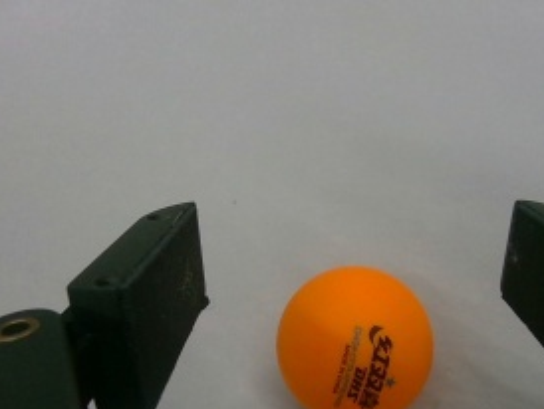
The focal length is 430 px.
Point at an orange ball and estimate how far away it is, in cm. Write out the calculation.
Location: (354, 334)
Edge pixels: (276, 346), (431, 346)
Span in pixels = 431 - 276 = 155 px
Real span ~ 3.7 cm
Distance from the camera = focal length * real span / span in pixels = 430 * 3.7 / 155 = 10.3 cm
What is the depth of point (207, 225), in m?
0.159
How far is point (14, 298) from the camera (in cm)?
15.4
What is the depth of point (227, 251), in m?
0.152
